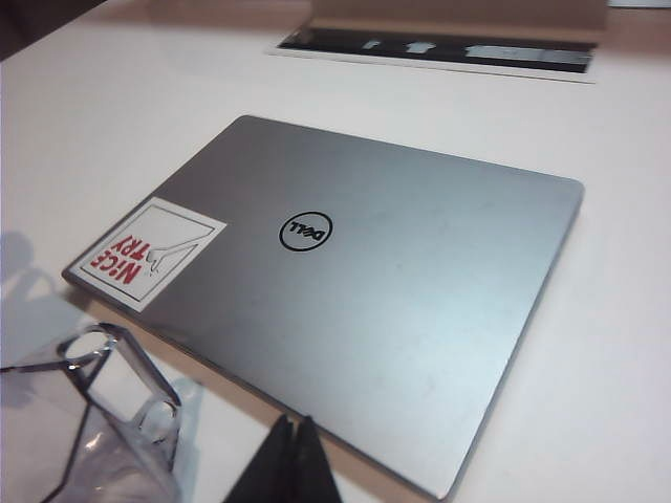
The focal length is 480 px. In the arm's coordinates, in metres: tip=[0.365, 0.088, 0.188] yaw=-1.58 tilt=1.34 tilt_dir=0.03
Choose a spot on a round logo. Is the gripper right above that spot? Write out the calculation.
Round logo: pixel (304, 231)
Going straight down, the gripper lands: below the picture
Error right in the picture ≈ -0.046 m
Error up in the picture ≈ 0.213 m
Picture right, in the arm's axes = (cos(yaw), sin(yaw)) = (cos(-1.58), sin(-1.58)) = (-0.009, -1.000)
Picture up, in the arm's axes = (-sin(yaw), cos(yaw)) = (1.000, -0.009)
Move = error right × picture right + error up × picture up = -0.046 × (-0.009, -1.000) + 0.213 × (1.000, -0.009) = (0.213, 0.044) m
New position = tip + move = (0.365, 0.088) + (0.213, 0.044) = (0.578, 0.132) m
Distance to move = √(0.213² + 0.044²) = 0.217 m
Lined up (within 0.02 m)? 0.217 ≥ 0.02, so no
